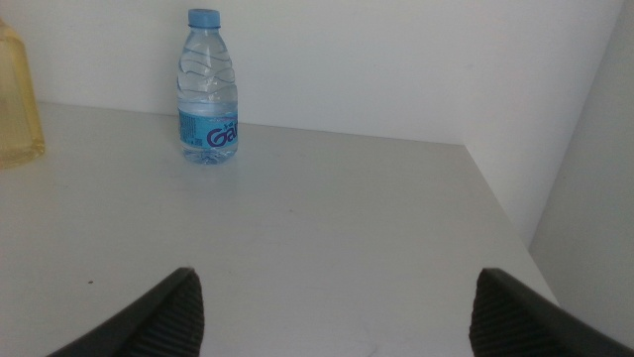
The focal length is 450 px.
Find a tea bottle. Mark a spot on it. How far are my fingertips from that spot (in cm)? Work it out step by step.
Where the fingertips would meet: pixel (338, 301), depth ≈ 11.9 cm
Tea bottle: pixel (18, 104), depth ≈ 47.3 cm
Ahead = object depth − fingertip depth = 47.3 − 11.9 = 35.4 cm
Right of the fingertips ≈ -31.5 cm
Down from the fingertips ≈ -11.2 cm
Straight-line distance = √(ahead² + right² + down²) = √(35.4² + (-31.5)² + (-11.2)²) = 48.7 cm
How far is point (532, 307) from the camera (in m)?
0.093
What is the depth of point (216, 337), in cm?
29.4
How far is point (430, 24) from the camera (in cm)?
57.5
